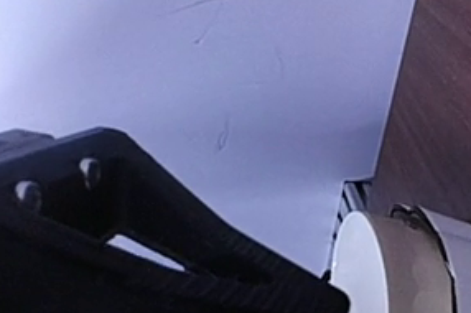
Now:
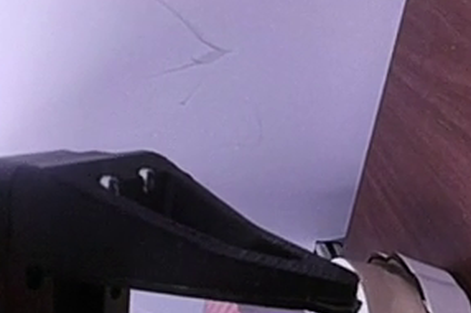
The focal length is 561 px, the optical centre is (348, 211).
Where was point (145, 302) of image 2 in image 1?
hidden
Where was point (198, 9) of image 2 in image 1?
out of view
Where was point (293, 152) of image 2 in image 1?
[317, 89]
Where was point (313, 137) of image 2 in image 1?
[338, 73]
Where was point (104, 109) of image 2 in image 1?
[114, 53]
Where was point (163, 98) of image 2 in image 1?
[175, 37]
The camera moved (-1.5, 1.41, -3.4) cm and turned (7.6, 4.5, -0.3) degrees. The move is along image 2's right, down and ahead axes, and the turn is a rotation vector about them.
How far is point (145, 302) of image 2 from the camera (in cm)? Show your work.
Match in image 1: hidden, so can't triangulate
Depth ≈ 60.7 cm
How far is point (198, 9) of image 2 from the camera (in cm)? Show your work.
Match in image 1: out of view, so can't triangulate
Depth ≈ 47.2 cm
